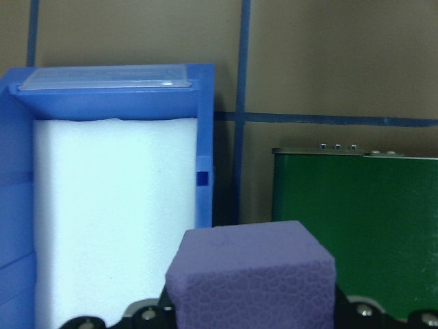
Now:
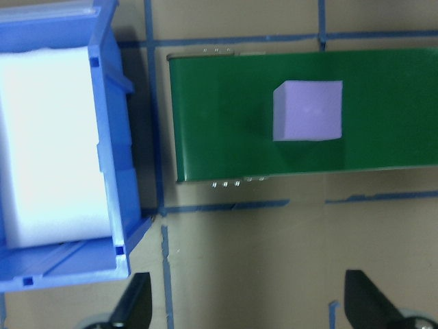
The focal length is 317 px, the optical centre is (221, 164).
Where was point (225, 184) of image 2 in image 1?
hidden
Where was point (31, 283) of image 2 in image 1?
out of view
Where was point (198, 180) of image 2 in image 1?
hidden
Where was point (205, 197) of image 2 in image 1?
hidden
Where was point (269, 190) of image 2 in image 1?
hidden
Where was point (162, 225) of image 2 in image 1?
out of view
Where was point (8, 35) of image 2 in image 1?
[74, 104]
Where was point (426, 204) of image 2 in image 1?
out of view
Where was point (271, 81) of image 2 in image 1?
[409, 194]
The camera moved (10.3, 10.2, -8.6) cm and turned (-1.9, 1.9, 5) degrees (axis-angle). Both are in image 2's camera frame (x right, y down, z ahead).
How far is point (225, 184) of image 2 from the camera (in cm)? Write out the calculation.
Match in image 1: hidden, so can't triangulate
Depth ≈ 45.4 cm
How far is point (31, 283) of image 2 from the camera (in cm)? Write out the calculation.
Match in image 1: out of view, so can't triangulate
Depth ≈ 31.4 cm
